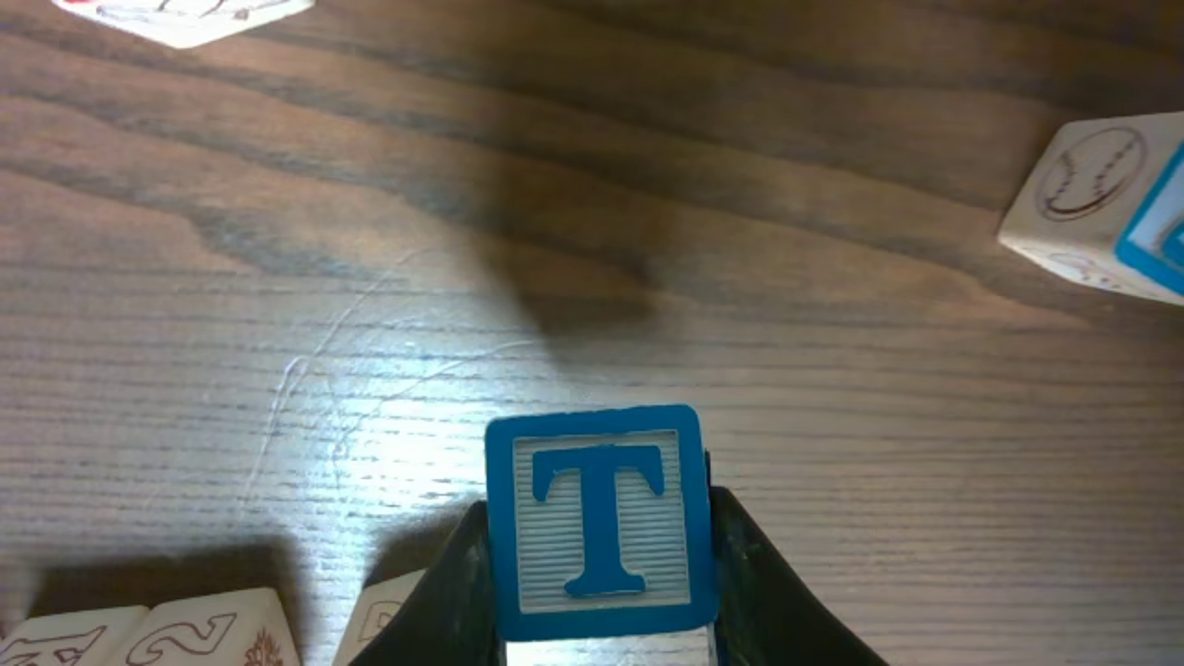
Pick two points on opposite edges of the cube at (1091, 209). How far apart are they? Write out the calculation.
True span ≈ 3.6 cm
Edges: (1091, 121), (1091, 285)
Span in pixels = 285 - 121 = 164 px
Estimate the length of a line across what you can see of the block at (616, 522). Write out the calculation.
True span ≈ 3.0 cm
Edges: (491, 532), (709, 515)
Span in pixels = √((709 - 491)² + (532 - 515)²) = 219 px
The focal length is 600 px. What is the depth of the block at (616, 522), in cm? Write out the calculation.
Distance = focal length × true span / span in pixels = 600 × 3.0 / 219 = 8.2 cm
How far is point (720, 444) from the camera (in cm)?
14.9
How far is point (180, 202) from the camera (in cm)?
12.3
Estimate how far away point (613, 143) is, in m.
0.13
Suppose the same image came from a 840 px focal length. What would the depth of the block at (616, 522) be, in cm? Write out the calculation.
Distance = focal length × true span / span in pixels = 840 × 3.0 / 219 = 11.5 cm
